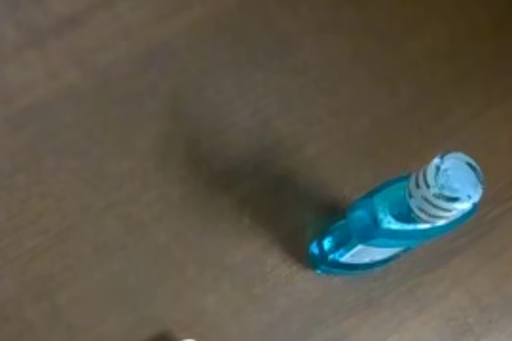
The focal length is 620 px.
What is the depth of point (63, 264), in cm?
43.1
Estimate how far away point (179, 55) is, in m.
0.48
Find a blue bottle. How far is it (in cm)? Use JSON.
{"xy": [420, 203], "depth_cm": 33.0}
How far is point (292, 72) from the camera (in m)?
0.50
